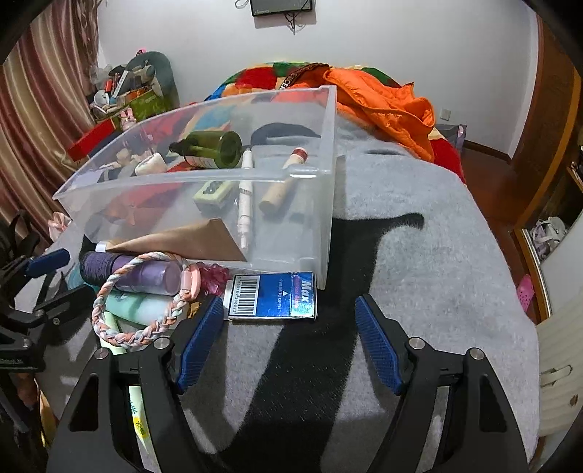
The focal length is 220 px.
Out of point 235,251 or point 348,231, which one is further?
point 348,231

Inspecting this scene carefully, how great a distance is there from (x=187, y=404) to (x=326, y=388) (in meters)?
0.07

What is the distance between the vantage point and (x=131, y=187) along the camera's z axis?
97mm

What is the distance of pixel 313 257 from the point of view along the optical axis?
0.11 meters

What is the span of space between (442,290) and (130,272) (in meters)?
0.19

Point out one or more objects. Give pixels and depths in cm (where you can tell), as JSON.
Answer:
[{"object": "blue barcode box", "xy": [272, 297], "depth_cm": 11.7}, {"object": "cream tube", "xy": [285, 186], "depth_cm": 8.1}, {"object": "braided band", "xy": [148, 330]}]

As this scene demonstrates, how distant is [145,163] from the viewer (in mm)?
216

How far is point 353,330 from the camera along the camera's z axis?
10.9cm

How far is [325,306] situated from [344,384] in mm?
45

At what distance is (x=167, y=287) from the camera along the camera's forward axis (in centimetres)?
11.1

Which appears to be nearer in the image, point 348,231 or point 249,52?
point 348,231

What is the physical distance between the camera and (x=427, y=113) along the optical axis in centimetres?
35.6

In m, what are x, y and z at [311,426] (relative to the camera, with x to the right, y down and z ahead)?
(0.011, 0.085, 0.077)

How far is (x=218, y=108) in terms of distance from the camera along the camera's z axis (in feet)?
0.67

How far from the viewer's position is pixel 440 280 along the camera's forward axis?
0.12 meters

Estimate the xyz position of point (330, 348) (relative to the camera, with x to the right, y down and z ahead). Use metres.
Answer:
(0.022, 0.054, 0.104)

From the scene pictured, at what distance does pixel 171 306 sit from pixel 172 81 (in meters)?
1.95

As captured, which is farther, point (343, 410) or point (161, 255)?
point (161, 255)
